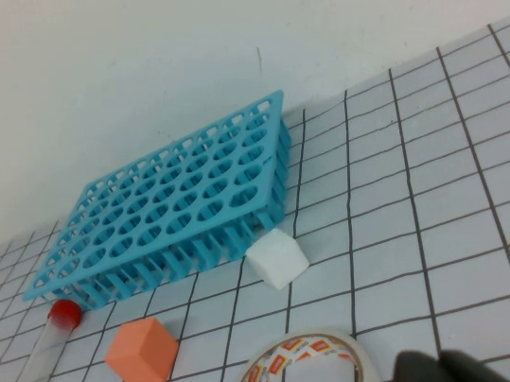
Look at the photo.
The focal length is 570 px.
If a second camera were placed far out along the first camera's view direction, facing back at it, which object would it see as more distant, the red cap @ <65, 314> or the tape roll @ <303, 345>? The tape roll
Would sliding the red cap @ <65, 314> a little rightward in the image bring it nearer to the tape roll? Yes
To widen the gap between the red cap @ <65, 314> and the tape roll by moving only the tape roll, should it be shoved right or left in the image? Right
